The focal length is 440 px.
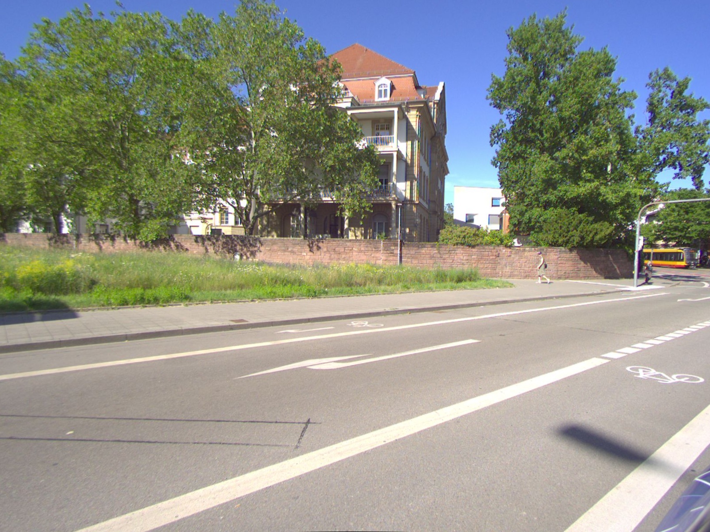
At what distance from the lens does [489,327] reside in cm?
1006

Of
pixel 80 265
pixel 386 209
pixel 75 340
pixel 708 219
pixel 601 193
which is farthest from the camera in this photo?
pixel 708 219

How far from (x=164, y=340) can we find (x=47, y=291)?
5.31 meters

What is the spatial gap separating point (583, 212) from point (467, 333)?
27933mm

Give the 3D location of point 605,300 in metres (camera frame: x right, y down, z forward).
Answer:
(9.85, 1.30, 17.29)

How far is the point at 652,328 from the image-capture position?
10077mm

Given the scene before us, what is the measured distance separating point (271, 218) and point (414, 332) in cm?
3849

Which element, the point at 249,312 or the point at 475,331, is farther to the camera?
the point at 249,312

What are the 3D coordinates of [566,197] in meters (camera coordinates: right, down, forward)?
(16.33, -5.13, 33.91)

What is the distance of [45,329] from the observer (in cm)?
804

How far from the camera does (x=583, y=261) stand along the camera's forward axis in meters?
32.7

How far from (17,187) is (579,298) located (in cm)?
4404

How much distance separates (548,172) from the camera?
120ft

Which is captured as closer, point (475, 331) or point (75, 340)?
point (75, 340)

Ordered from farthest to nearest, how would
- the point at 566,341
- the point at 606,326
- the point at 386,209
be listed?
the point at 386,209
the point at 606,326
the point at 566,341

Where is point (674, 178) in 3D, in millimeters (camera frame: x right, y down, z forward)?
(22904, -6043, 31443)

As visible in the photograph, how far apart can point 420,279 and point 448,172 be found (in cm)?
6179

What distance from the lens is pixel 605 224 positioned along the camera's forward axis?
1221 inches

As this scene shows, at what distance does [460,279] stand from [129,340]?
16.9 metres

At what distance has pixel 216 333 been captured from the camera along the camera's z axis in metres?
8.76

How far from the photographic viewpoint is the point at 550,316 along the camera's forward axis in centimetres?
1207

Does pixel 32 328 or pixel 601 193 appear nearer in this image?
pixel 32 328

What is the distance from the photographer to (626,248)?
3614cm
